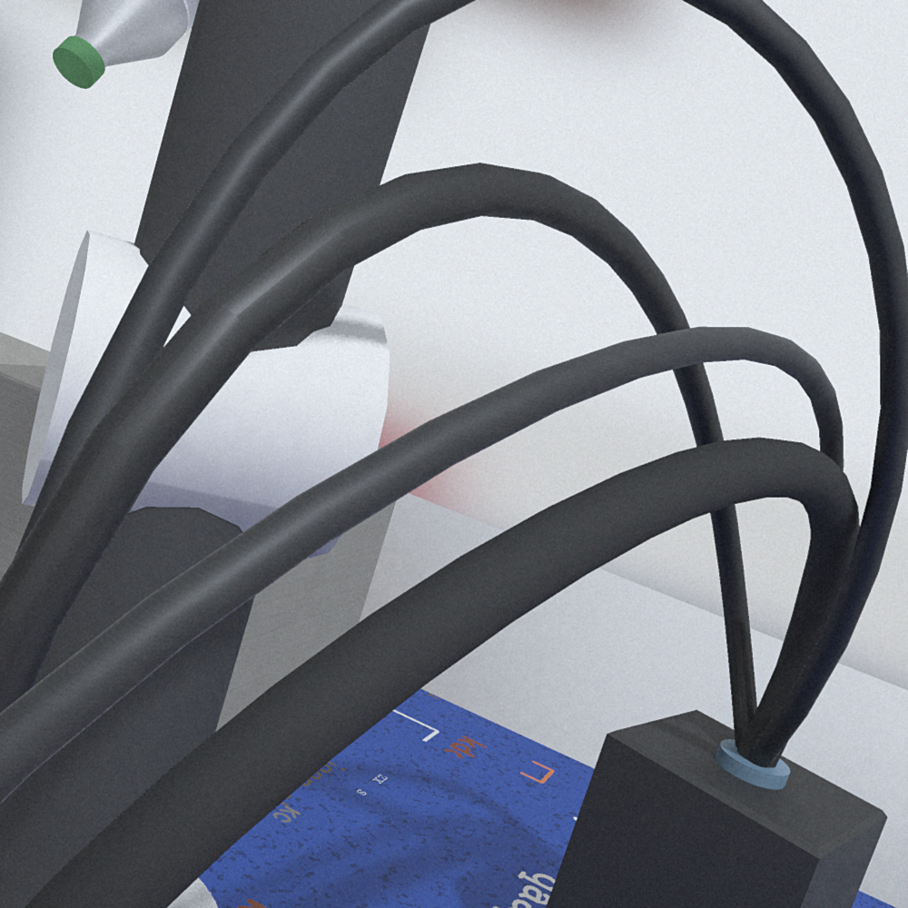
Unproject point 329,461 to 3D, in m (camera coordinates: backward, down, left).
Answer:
(-0.285, 0.002, 0.032)

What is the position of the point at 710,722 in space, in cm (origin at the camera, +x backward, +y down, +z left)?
(-41.4, 10.0, -9.6)

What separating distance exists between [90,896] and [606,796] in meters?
0.257

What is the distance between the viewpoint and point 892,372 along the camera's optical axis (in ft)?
0.907

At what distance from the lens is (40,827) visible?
0.979 ft

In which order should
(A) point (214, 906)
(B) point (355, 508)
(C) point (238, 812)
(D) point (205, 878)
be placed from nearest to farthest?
(B) point (355, 508), (C) point (238, 812), (A) point (214, 906), (D) point (205, 878)

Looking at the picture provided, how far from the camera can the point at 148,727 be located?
29.6 centimetres

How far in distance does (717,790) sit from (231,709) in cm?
138.2

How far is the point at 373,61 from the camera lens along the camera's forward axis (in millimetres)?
201

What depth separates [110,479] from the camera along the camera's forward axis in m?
0.130

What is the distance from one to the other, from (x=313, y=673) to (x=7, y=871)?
193 mm

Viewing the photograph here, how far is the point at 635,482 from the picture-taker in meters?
0.203

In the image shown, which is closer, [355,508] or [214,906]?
[355,508]

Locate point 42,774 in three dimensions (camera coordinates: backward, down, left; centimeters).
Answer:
(-29.7, 8.6, 11.0)

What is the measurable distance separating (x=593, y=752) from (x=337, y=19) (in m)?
2.532

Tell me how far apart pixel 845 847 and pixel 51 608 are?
0.298m

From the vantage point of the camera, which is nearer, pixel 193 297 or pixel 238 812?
pixel 238 812

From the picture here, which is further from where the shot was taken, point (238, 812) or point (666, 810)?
point (666, 810)

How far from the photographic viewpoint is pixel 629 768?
1.214 ft

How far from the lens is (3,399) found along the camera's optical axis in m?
1.589

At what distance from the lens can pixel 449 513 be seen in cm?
473.9

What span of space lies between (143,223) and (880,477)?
0.204 metres

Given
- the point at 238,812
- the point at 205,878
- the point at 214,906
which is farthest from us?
the point at 205,878
